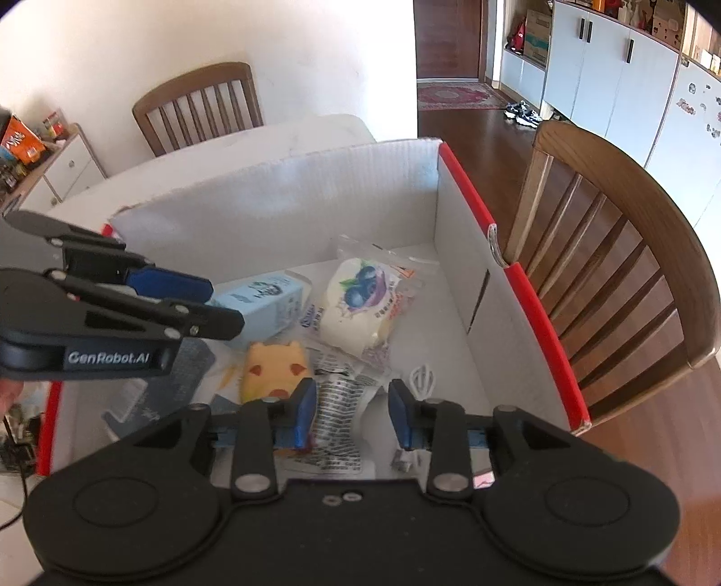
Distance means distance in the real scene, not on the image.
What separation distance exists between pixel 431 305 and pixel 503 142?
78.75 inches

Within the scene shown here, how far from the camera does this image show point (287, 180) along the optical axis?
22.7 centimetres

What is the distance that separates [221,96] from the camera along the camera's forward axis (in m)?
0.91

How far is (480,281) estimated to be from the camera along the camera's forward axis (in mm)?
199

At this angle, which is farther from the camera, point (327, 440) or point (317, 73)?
point (317, 73)

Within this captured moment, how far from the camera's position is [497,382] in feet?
0.64

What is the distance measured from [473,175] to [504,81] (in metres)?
1.48

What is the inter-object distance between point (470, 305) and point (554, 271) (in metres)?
0.44

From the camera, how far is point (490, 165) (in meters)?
1.61

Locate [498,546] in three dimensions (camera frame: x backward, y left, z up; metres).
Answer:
(-0.040, -0.023, -0.038)

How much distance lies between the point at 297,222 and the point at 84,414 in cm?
24.6

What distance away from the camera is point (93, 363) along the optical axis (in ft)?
0.29

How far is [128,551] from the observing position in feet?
0.11

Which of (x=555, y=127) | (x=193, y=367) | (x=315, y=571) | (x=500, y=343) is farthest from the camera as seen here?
(x=555, y=127)

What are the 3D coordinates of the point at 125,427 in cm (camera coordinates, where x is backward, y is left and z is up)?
(-16.1, 14.0, -7.2)

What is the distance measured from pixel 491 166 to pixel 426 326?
172.3 cm

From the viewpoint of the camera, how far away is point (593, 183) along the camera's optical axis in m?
0.39

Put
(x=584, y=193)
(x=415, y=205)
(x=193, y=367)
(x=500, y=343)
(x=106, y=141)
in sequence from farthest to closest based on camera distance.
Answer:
(x=584, y=193) → (x=106, y=141) → (x=415, y=205) → (x=193, y=367) → (x=500, y=343)

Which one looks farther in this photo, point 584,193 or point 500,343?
point 584,193

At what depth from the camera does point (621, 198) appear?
34.9 centimetres

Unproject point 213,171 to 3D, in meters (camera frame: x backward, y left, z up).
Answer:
(-0.425, 0.202, 0.198)

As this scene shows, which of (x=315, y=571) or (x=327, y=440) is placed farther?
(x=327, y=440)

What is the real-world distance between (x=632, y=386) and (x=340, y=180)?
464 mm
